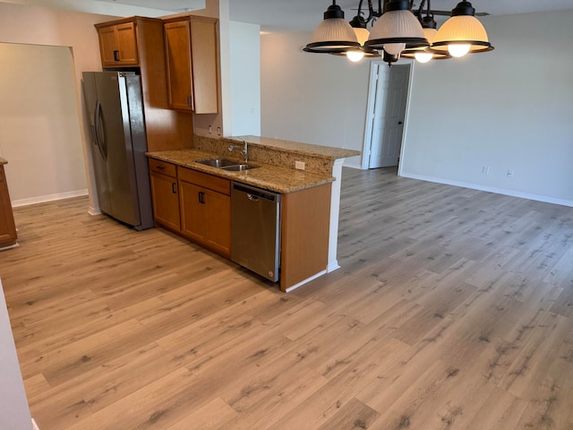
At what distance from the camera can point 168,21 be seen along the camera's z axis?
3.89 m

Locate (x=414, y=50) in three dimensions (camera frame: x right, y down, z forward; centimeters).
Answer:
(80, -103, 243)

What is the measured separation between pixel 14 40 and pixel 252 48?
14.2ft

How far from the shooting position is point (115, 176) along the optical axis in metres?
4.37

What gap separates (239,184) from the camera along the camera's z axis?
320cm

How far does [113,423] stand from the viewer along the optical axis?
189 cm

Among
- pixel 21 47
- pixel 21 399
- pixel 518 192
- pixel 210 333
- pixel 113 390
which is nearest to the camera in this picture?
pixel 21 399

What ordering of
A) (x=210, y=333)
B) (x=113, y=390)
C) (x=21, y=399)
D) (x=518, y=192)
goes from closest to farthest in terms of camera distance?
(x=21, y=399)
(x=113, y=390)
(x=210, y=333)
(x=518, y=192)

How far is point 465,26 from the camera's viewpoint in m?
2.06

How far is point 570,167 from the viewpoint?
558 centimetres

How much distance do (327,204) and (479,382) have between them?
1633mm

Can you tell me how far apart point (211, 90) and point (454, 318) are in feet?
10.1

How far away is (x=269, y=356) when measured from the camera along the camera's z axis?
7.87 ft

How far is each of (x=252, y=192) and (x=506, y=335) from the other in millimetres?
2092

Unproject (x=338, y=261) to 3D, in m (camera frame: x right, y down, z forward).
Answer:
(0.51, 0.45, 3.76)

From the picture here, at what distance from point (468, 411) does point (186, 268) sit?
2.44m

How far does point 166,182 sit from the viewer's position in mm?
4117

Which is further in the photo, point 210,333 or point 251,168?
point 251,168

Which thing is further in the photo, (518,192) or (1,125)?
(518,192)

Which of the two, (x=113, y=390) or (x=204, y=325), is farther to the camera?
(x=204, y=325)

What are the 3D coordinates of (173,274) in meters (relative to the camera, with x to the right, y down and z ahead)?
(-0.99, 0.52, 3.40)

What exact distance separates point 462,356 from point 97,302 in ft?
8.53

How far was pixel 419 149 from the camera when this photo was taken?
279 inches
